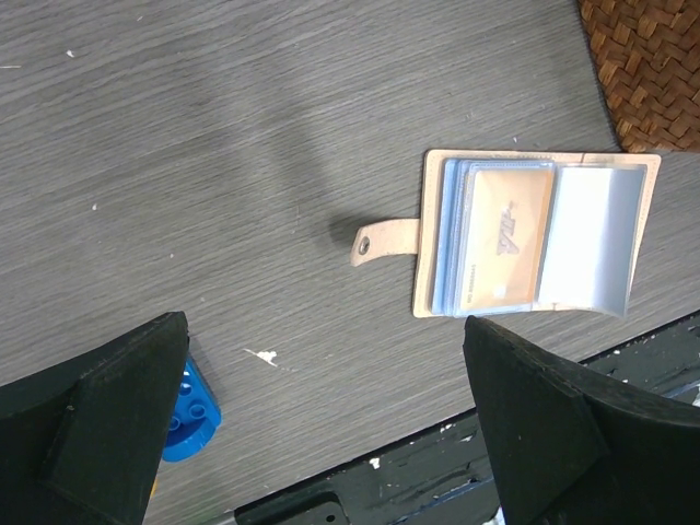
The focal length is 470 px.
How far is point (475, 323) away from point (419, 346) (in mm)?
176

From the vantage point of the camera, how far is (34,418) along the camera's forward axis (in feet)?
0.233

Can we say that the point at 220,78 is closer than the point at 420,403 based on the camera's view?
Yes

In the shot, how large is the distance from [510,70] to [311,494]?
11.85 inches

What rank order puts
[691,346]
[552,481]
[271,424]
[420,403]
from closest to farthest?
[552,481] < [271,424] < [420,403] < [691,346]

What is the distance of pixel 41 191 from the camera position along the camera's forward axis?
0.229 meters

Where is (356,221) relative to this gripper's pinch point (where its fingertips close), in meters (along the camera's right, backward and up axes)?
(0.012, -0.126, 0.042)

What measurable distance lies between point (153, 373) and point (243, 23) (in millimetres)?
184

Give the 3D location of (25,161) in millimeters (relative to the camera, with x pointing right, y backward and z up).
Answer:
(-159, -224, 50)

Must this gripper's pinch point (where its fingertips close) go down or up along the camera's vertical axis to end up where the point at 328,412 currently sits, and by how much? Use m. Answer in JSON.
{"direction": "down", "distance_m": 0.080}

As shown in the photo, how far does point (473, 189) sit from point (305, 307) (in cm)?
12.0

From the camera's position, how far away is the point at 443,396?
32.9 cm

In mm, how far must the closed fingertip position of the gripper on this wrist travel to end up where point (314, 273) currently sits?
131

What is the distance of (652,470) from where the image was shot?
64 millimetres

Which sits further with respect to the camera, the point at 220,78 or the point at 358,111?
the point at 358,111

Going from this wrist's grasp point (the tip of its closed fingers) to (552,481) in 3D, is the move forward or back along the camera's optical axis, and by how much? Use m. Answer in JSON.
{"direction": "back", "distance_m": 0.058}

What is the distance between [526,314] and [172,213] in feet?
0.775

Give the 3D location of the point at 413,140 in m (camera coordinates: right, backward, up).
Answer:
(0.036, -0.269, 0.069)

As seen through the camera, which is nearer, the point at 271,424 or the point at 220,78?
the point at 220,78

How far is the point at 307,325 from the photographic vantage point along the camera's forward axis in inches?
11.31

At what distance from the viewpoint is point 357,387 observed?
31.0 cm

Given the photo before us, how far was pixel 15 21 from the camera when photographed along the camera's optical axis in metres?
0.207

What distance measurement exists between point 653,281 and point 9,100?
409 mm

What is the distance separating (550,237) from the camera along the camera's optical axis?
0.988 feet

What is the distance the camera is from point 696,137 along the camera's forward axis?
0.815 feet

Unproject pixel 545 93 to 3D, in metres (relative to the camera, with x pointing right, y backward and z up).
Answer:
(0.114, -0.280, 0.099)

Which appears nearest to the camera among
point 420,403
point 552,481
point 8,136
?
point 552,481
